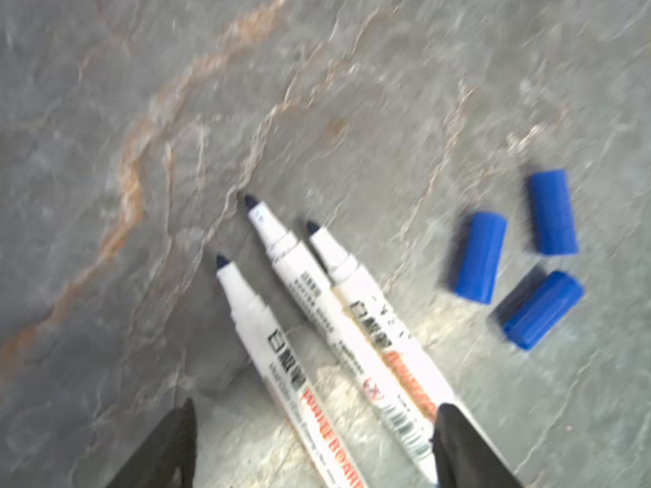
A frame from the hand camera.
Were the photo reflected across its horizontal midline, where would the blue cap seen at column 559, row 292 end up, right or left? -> right
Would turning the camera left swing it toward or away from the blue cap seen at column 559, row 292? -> away from
